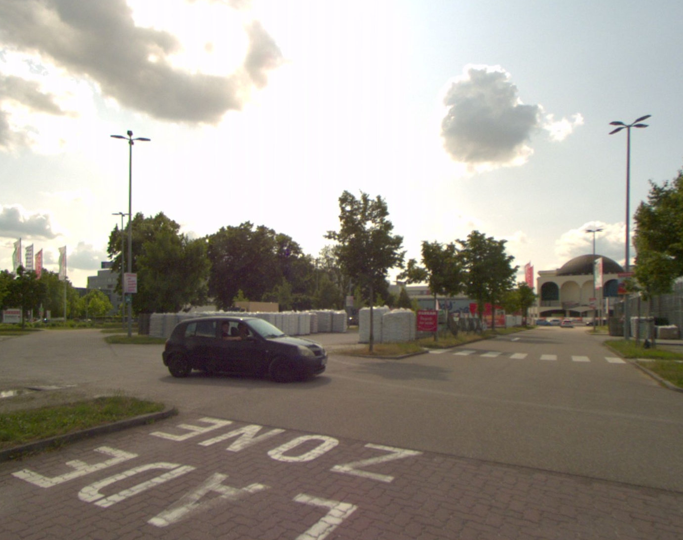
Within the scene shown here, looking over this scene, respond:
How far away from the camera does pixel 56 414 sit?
604cm

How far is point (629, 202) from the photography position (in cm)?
2734

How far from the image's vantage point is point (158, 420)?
5889mm

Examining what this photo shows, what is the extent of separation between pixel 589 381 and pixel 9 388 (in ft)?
45.0

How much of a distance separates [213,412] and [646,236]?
1172 centimetres

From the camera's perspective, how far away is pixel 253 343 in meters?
9.21

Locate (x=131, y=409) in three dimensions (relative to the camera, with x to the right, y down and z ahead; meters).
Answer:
(-3.18, 2.10, 6.26)

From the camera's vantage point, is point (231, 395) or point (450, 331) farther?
point (450, 331)

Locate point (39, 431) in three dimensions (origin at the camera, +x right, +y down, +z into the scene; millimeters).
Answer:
(-3788, 1993, 5049)

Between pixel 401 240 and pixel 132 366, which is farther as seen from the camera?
pixel 401 240

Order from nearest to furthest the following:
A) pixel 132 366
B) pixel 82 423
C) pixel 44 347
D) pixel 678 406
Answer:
pixel 82 423 → pixel 678 406 → pixel 132 366 → pixel 44 347

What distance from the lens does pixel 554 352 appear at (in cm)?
2141

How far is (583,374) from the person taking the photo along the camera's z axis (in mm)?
13258

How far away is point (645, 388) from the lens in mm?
10907

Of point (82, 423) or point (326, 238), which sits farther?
point (326, 238)

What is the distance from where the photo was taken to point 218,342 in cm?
951

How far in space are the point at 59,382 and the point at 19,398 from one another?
1.83 meters

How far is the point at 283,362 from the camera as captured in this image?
30.0 ft

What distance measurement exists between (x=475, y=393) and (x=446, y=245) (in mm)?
14474

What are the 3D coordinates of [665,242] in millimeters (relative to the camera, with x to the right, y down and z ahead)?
(7898, -590, 12207)

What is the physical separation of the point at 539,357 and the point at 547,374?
5982 millimetres

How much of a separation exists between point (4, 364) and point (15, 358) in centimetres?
230

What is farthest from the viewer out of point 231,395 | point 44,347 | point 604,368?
point 44,347
